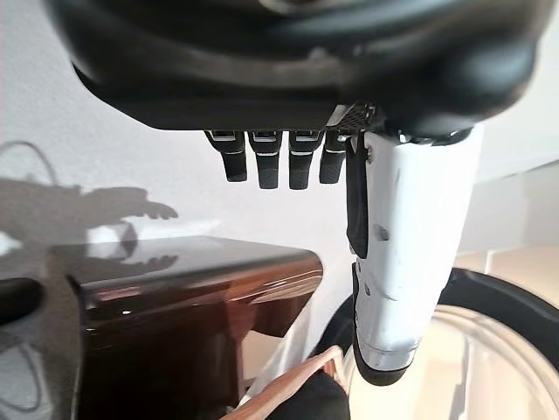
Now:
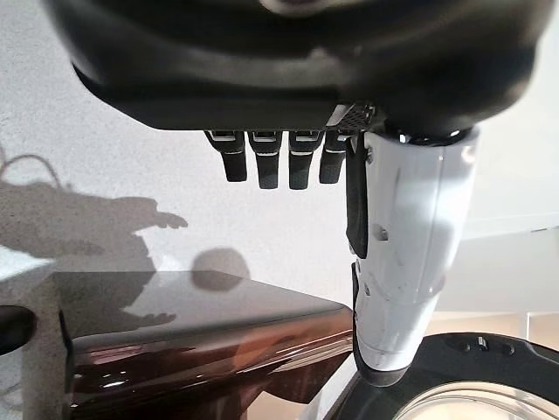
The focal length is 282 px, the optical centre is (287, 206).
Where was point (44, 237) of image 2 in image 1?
[36, 216]
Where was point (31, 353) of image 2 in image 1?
[42, 316]
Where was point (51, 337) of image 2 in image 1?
[59, 302]
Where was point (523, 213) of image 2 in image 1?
[495, 160]
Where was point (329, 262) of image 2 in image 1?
[310, 219]
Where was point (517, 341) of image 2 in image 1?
[460, 272]
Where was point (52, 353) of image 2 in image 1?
[62, 315]
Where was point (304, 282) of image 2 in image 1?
[287, 239]
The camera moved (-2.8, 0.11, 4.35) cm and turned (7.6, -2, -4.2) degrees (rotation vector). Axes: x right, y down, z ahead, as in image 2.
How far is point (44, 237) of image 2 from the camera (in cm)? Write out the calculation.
Same point in image 1: (36, 216)
Lens distortion: small
With the camera's turn undone = (36, 216) rotated by (-7.6, 2, 4.2) degrees = (50, 235)
Disparity in x = 50 - 44 = 6 px, too small to triangulate
Depth ≈ 40.3 cm
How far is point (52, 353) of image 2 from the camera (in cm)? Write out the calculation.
Same point in image 1: (62, 315)
Lens distortion: small
With the camera's turn undone = (62, 315) rotated by (-7.6, 2, 4.2) degrees = (56, 339)
Disparity in y = 339 - 353 = -14 px
Pixels from centre = 339 - 206 = 133 px
Depth = (focal length × move down - pixels from centre × move ahead) / disparity = (282 × 0.11 - 133 × 4.35) / (-14) = (31.02 - 578.55) / (-14) = -547.53 / (-14) = 39.1 cm
